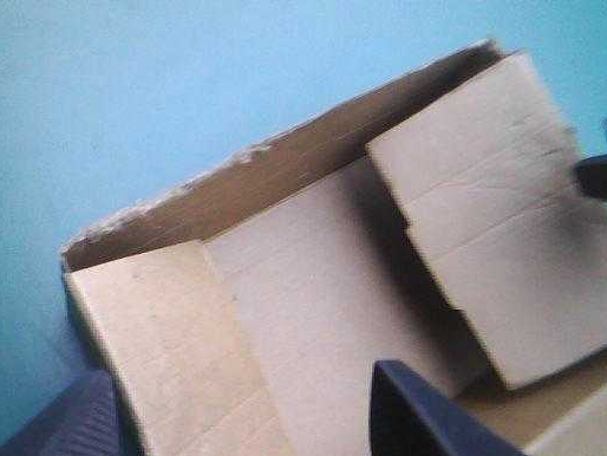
Does the TCP fall short of the box seen at (242, 298) after 0.4 metres along its heading?
a. No
b. Yes
a
